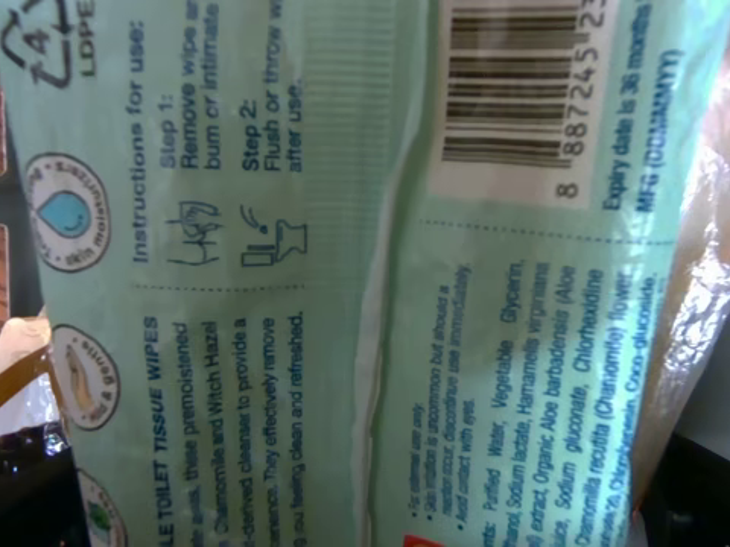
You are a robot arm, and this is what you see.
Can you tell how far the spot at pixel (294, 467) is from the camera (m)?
Approx. 0.063 m.
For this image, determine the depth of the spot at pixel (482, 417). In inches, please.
Approx. 2.2 in.
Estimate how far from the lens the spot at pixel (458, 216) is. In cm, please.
Approx. 5.2 cm.
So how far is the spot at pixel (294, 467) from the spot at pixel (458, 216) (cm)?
Approx. 3.7 cm.
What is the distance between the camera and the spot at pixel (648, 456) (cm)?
Approx. 6.8 cm.
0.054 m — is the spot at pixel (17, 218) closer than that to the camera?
No.
